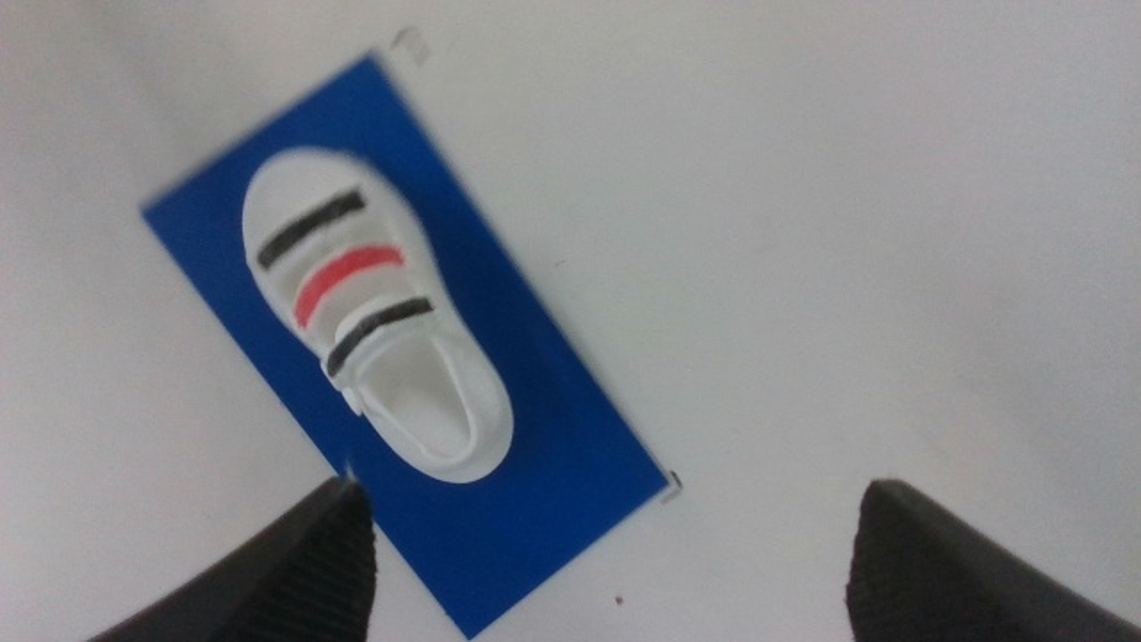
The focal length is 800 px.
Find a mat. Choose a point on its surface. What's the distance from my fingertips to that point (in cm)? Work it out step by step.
Where the fingertips would meet: at (608, 542), depth ≈ 11.9 cm
Mat: at (555, 444), depth ≈ 30.7 cm
Forward = object depth - fingertip depth = 30.7 - 11.9 = 18.8 cm
Right of the fingertips ≈ -0.9 cm
Down from the fingertips ≈ 1.4 cm
Straight-line distance = √(forward² + right² + down²) = √(18.8² + (-0.9)² + 1.4²) = 18.9 cm
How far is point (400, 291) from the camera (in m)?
0.251
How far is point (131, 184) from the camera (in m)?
0.288
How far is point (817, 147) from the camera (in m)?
0.317
